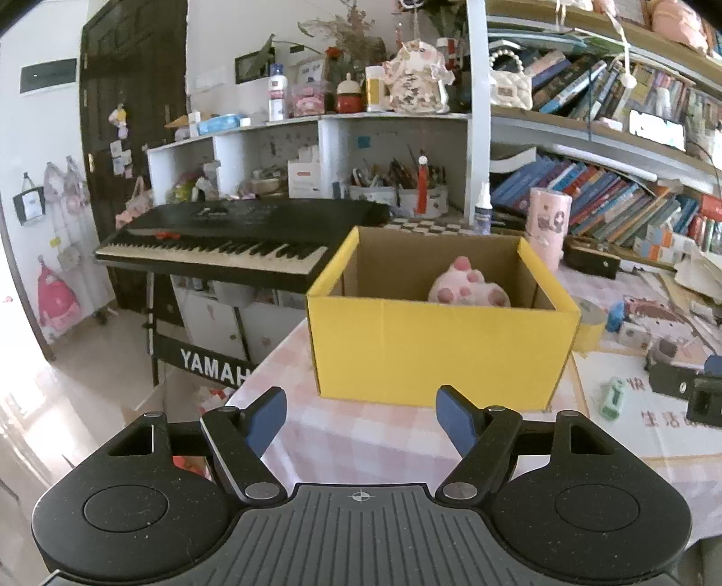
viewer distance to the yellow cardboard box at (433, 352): 28.1 centimetres.
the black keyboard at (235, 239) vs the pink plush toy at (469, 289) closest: The pink plush toy.
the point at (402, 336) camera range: 27.8 centimetres.
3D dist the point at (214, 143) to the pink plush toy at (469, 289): 93.8 centimetres.
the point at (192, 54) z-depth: 99.7 centimetres.
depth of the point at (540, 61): 52.6 centimetres.
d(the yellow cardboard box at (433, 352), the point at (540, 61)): 73.0 centimetres.
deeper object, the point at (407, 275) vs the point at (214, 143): The point at (214, 143).
